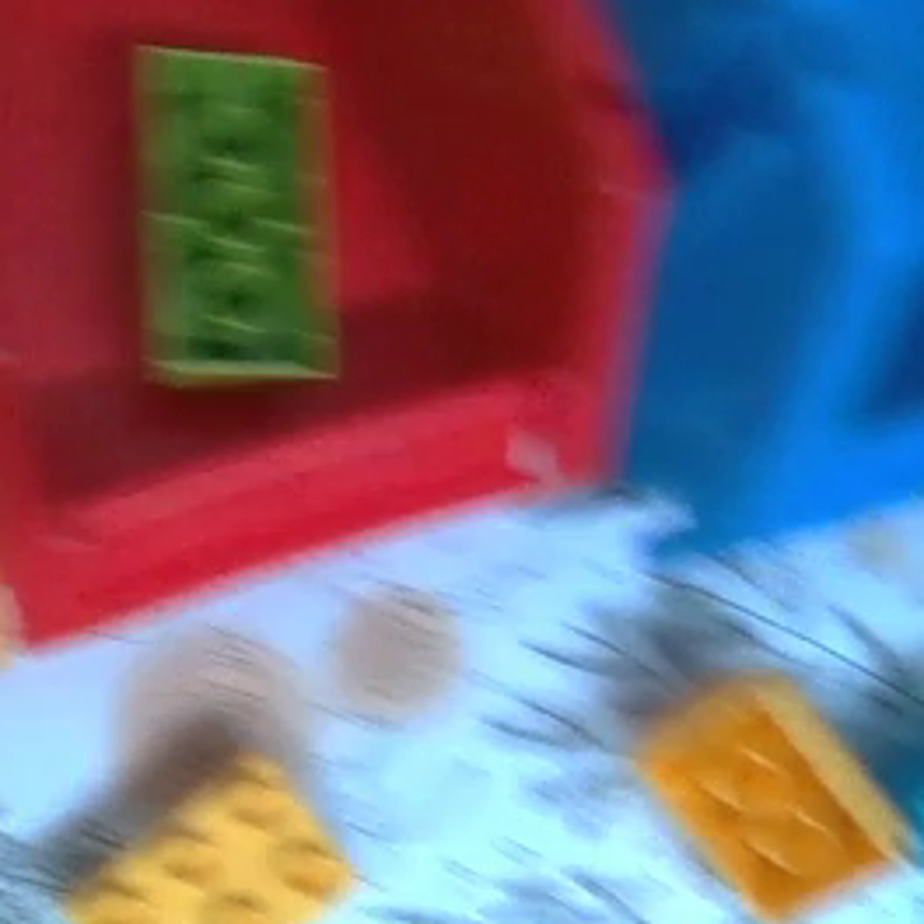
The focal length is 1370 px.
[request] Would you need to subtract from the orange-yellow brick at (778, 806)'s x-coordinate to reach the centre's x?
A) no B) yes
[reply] B
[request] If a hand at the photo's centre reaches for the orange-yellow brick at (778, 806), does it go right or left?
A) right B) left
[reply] A
